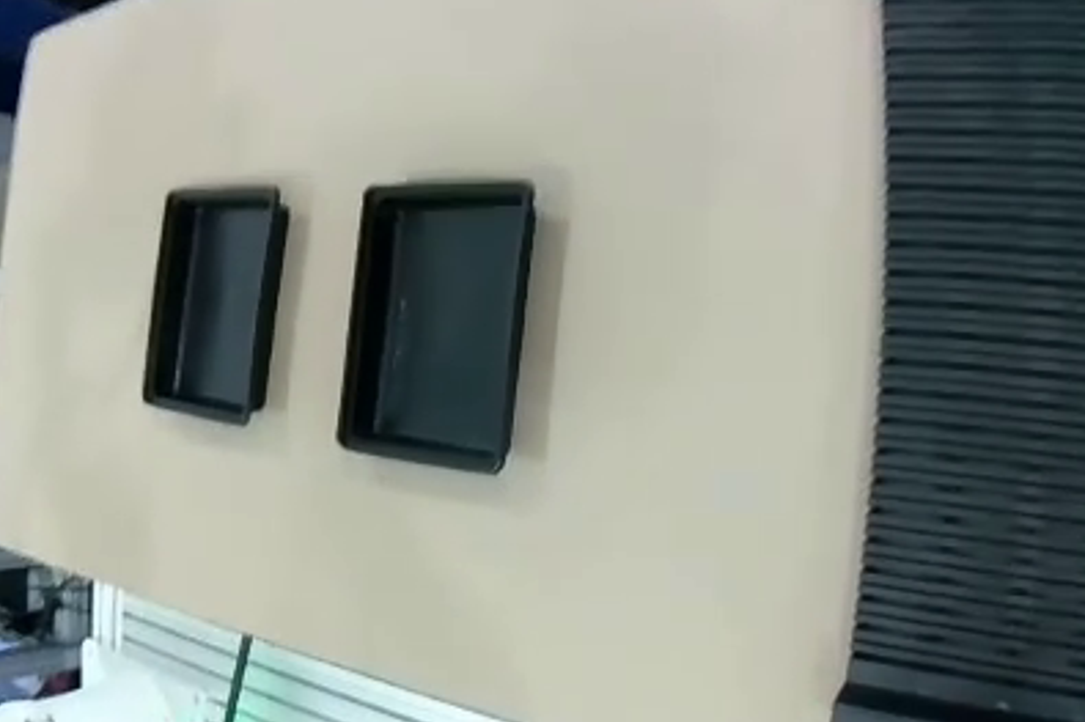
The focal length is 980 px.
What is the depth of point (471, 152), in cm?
65.5
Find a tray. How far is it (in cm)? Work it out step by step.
Pixel: (440, 278)
Endpoints: (422, 463), (451, 184)
Size in pixels = sqrt((451 - 422)^2 + (463 - 184)^2) = 281 px
Real size ≈ 18.8 cm
Distance = focal length * real size / size in pixels = 980 * 18.8 / 281 = 65.6 cm
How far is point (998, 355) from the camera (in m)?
0.448
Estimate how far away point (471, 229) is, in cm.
65.7
